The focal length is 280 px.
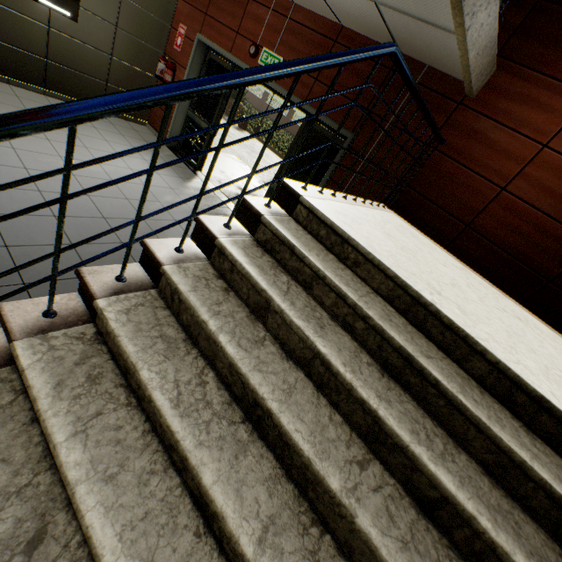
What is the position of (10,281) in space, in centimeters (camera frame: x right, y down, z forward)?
(-221, 0, 230)

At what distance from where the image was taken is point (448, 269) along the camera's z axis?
2609 mm

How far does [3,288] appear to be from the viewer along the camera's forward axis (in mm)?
2230

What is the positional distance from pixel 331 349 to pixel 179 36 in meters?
7.38

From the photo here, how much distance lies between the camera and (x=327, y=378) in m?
1.34

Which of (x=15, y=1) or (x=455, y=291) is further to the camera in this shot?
(x=15, y=1)

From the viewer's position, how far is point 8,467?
1.03 metres

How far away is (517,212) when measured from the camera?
3.10 metres

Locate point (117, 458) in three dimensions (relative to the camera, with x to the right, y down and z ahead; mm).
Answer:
(-623, 676, 1068)

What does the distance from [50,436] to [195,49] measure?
6962mm

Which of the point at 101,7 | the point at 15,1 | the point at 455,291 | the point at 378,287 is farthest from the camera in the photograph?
the point at 101,7

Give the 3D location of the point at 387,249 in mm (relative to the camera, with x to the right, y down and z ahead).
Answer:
(749, -219, 1973)

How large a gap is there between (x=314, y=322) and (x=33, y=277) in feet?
8.25

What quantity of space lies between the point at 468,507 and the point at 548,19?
4283 millimetres

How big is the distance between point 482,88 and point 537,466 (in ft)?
12.2

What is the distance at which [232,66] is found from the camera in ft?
17.8

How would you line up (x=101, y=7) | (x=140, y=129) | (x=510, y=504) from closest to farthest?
(x=510, y=504)
(x=101, y=7)
(x=140, y=129)

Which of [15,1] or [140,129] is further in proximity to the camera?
[140,129]

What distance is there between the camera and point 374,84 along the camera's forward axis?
3.77m

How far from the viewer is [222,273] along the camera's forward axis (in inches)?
66.0

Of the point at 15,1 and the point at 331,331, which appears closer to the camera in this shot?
the point at 331,331

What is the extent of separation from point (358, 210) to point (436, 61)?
6.94ft

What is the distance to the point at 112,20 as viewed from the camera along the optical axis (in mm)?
5273
